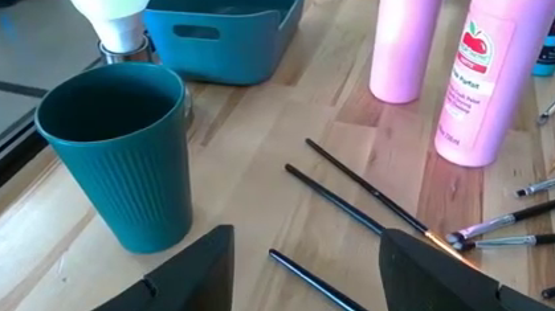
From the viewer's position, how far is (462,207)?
0.304 meters

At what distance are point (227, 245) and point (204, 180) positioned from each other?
24.8 centimetres

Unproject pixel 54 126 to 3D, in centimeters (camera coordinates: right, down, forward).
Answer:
(-12.6, -1.6, 24.1)

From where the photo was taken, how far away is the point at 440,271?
0.079 m

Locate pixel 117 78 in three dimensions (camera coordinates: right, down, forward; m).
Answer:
(-0.100, -0.047, 0.266)

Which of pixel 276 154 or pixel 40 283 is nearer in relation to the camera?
pixel 40 283

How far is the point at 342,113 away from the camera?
399 mm

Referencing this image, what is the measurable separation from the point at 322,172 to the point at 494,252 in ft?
0.434

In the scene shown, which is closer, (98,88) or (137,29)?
(98,88)

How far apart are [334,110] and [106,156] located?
0.773 ft

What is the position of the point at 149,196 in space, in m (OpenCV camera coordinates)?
(-0.075, 0.024, 0.248)

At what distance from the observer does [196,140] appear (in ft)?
1.229

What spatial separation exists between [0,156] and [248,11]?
35.3 centimetres

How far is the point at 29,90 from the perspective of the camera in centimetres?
219.3

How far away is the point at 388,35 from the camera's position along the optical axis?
0.369 m

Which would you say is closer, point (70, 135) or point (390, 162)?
point (70, 135)

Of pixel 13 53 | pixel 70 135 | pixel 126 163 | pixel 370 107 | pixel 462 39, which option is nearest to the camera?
pixel 126 163

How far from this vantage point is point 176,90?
0.251 meters

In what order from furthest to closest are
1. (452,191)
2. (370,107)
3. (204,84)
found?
(204,84)
(370,107)
(452,191)

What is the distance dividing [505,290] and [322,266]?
0.675 feet

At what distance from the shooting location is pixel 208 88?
44.0 centimetres

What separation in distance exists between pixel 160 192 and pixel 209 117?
0.528ft

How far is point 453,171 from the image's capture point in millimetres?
334
